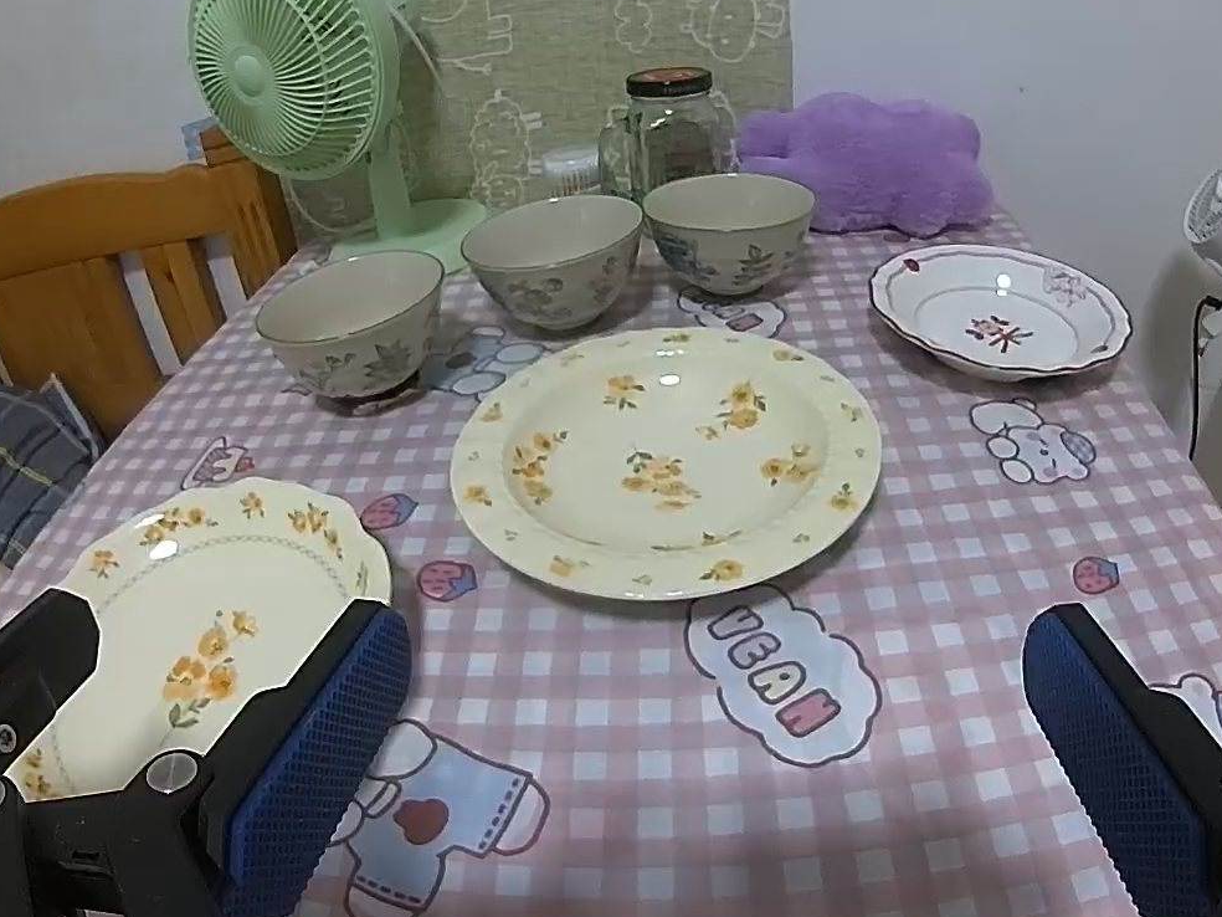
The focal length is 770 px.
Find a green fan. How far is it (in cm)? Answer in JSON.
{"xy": [297, 44], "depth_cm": 44.5}
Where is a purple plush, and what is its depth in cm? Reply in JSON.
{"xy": [877, 162], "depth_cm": 61.6}
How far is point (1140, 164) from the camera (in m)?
0.698
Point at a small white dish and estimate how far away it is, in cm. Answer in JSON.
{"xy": [1001, 313], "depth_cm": 50.8}
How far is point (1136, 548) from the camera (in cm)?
32.4
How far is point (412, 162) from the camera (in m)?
0.722
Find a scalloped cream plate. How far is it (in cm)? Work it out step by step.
Location: (656, 465)
Edges: (452, 464), (879, 464)
Apparent size = 879 − 452 = 427 px
Physical size ≈ 20.1 cm
Distance from the camera = focal length × physical size / apparent size = 770 × 20.1 / 427 = 36.2 cm
